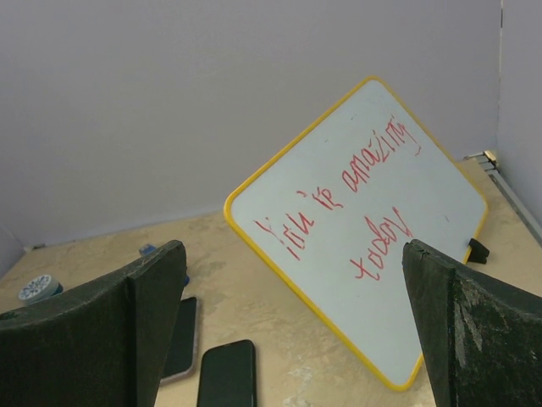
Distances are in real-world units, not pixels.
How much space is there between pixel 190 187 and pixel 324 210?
1.659ft

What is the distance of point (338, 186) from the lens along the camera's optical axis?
1.427ft

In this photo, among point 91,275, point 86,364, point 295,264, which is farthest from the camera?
point 91,275

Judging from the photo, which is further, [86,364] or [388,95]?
[388,95]

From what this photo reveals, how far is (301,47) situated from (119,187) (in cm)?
51.9

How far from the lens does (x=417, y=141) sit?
0.531 metres

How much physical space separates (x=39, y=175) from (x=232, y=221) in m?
0.722

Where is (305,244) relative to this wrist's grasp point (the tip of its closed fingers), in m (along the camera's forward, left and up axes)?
(0.237, -0.027, -0.026)

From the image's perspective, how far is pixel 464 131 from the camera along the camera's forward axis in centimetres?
70.6

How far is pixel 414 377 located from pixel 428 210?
215 mm

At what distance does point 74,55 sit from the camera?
71.5cm

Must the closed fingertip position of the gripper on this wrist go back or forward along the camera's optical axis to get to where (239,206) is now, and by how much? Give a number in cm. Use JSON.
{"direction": "forward", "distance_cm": 22.2}

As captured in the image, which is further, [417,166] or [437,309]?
[417,166]

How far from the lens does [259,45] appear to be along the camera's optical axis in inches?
26.12

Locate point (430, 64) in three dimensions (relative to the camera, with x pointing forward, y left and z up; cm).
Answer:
(64.5, -28.9, 25.0)

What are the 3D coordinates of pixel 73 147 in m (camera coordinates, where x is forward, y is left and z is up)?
(0.829, 0.427, 0.120)

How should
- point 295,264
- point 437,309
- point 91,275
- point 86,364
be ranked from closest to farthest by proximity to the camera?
point 86,364 → point 437,309 → point 295,264 → point 91,275

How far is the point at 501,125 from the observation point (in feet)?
2.180

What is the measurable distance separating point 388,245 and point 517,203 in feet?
1.010

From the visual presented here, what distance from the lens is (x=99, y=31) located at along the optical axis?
26.92 inches

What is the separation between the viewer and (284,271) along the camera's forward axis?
1.195ft

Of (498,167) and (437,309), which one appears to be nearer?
(437,309)

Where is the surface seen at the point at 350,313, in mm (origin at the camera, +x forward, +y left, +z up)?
(377, -83, -115)

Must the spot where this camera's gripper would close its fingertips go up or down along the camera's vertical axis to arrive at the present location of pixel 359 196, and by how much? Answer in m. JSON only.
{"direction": "up", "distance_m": 0.026}

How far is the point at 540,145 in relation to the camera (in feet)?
1.703

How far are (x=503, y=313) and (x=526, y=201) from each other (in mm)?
654

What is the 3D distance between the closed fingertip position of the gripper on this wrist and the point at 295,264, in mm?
229
